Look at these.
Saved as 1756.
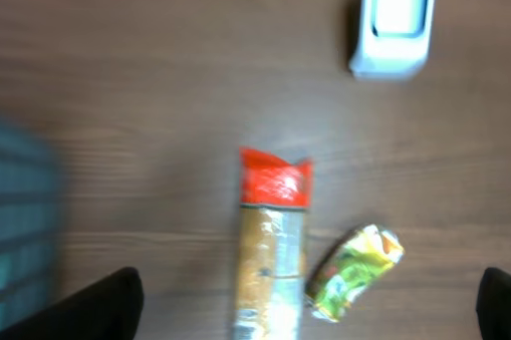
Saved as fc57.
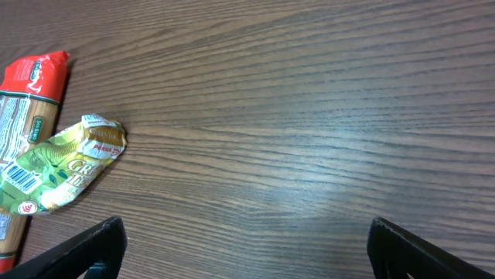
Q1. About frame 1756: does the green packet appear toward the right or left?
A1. right

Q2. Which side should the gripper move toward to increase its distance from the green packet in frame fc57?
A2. right

